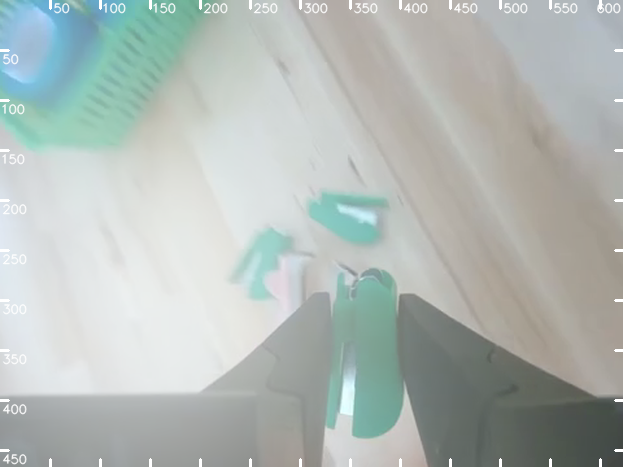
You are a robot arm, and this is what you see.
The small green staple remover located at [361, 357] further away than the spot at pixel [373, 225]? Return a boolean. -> False
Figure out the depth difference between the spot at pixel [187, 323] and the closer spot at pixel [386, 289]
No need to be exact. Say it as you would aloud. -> One hundred fifty-four millimetres
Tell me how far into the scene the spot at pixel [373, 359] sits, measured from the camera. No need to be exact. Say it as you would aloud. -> Ninety-six millimetres
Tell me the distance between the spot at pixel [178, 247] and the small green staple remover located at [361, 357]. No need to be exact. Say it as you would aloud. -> One hundred ninety millimetres
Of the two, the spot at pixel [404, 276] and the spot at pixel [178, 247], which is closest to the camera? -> The spot at pixel [404, 276]
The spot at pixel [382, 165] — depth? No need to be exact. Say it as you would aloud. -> Two hundred twenty-three millimetres
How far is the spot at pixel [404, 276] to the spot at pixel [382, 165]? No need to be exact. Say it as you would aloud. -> Sixty millimetres
